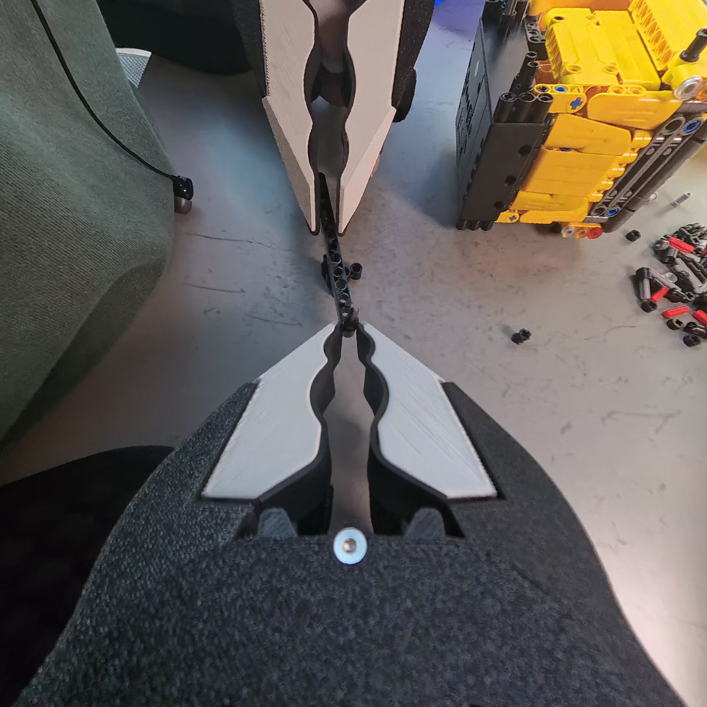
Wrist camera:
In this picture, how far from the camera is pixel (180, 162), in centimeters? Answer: Around 21.2 cm.
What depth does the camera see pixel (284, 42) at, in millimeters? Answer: Around 136 mm.
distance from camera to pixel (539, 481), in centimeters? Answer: Around 6.6 cm.
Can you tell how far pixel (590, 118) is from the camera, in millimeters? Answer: Around 142 mm.
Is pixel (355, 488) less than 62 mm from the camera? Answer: No.
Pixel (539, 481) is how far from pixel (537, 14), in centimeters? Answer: Around 25.8 cm.
